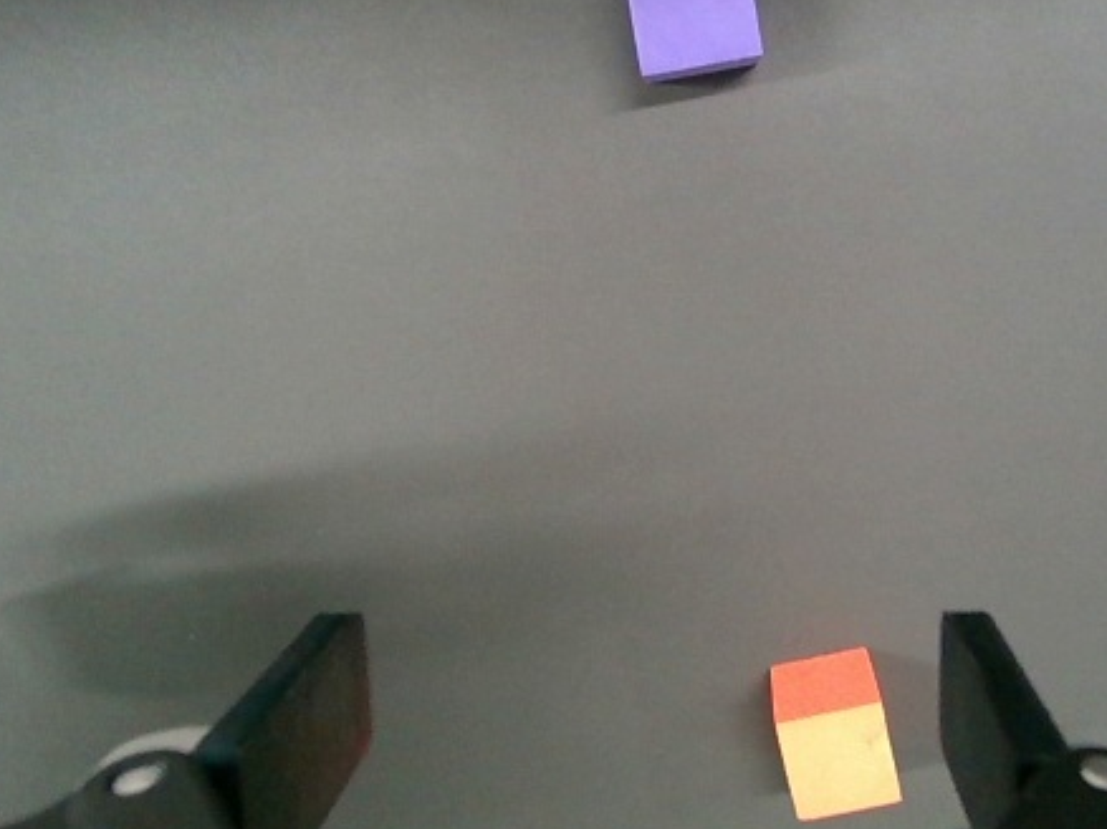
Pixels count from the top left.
1. Looking at the gripper camera image, is the orange block at pixel [830, 721] wider than 5 in?
(1) Yes
(2) No
2
2. Would the orange block at pixel [830, 721] need to be nudged right or left to be horizontally centred in the image?
(1) left
(2) right
1
